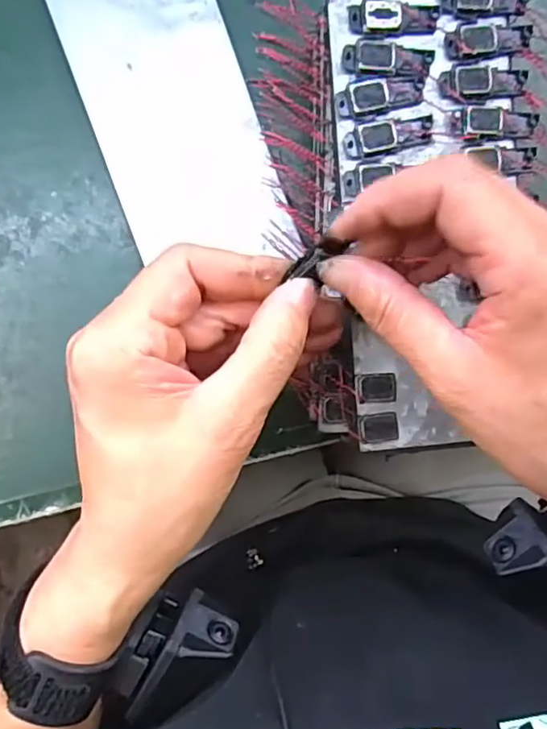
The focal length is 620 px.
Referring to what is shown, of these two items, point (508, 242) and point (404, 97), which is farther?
point (404, 97)

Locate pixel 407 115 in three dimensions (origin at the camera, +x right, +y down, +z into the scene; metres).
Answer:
(0.059, -0.109, 0.278)

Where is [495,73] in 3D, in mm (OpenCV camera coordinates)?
(98, -128, 279)

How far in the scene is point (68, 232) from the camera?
0.324 m

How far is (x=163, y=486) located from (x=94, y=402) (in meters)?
0.036

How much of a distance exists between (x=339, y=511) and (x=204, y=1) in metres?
0.311

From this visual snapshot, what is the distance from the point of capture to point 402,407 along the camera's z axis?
276 millimetres

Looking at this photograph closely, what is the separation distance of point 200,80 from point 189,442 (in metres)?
0.209

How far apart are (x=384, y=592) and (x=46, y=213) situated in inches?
10.03

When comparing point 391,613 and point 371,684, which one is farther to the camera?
point 391,613

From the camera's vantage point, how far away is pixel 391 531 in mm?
380

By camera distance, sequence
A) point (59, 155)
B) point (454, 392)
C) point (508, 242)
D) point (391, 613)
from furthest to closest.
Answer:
point (59, 155), point (391, 613), point (454, 392), point (508, 242)

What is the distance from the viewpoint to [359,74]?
277mm

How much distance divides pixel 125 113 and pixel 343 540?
267 mm

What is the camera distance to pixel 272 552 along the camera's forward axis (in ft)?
1.237

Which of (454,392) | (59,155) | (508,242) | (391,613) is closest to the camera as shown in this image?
(508,242)

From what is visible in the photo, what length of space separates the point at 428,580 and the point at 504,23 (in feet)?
0.854

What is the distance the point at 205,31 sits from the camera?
0.323m

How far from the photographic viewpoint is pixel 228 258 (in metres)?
0.216

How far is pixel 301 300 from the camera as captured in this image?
8.65 inches

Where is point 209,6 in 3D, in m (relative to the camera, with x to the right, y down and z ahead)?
(-0.032, -0.180, 0.323)

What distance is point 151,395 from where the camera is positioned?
0.204 metres

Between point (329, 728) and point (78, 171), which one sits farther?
point (78, 171)
